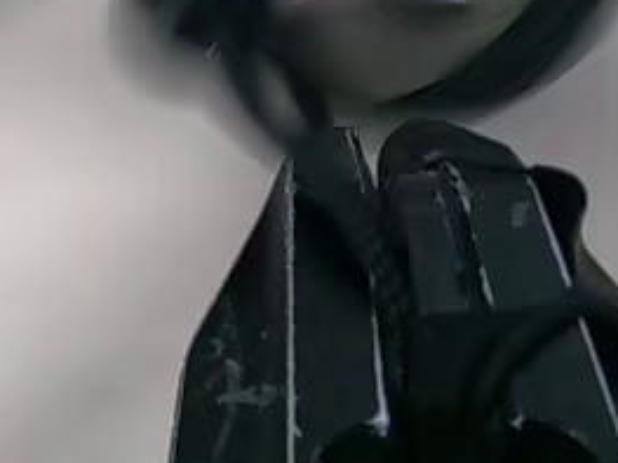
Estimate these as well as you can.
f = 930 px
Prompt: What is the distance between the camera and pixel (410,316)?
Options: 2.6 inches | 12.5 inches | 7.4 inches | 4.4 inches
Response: 2.6 inches

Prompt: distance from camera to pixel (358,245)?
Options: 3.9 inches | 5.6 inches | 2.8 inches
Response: 2.8 inches

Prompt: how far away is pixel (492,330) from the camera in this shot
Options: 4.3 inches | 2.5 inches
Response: 2.5 inches

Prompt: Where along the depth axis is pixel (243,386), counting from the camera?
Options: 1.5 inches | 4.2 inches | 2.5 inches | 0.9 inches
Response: 2.5 inches

